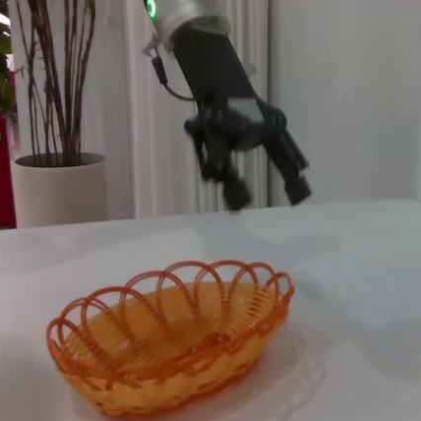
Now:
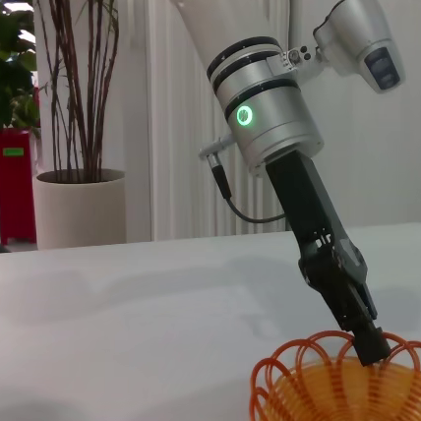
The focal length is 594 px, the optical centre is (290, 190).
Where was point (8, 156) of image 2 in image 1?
out of view
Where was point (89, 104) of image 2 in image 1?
[66, 87]
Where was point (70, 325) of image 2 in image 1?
[56, 299]
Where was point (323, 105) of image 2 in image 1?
[303, 85]
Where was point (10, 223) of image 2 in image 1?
out of view
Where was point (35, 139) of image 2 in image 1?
[12, 123]
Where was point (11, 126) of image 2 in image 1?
out of view
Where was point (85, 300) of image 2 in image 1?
[70, 276]
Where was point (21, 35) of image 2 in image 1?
out of view
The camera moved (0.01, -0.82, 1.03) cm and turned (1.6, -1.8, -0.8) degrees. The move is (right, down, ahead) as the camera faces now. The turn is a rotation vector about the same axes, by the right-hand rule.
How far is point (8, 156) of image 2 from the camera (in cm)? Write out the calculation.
In image 1: out of view, so can't triangulate
Estimated depth ≈ 273.6 cm
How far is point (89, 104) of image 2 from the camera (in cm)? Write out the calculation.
In image 1: (66, 87)
Lens distortion: small
Without the rotation = (66, 87) rotated by (-1.6, 1.8, 0.8) degrees = (89, 102)
Disparity in y = 102 − 104 = -2 px, too small to triangulate
Estimated depth ≈ 198.4 cm
